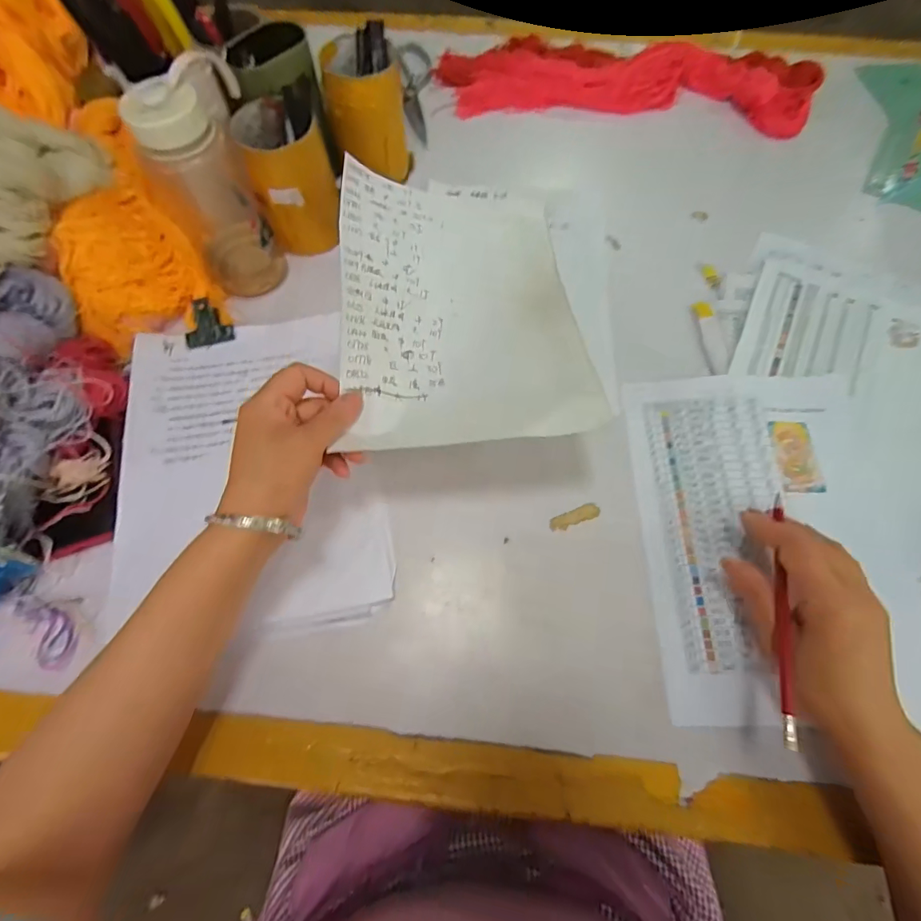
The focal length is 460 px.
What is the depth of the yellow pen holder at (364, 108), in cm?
53.1
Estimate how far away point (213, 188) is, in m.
0.410
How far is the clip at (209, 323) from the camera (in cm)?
47.5
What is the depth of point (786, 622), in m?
0.322
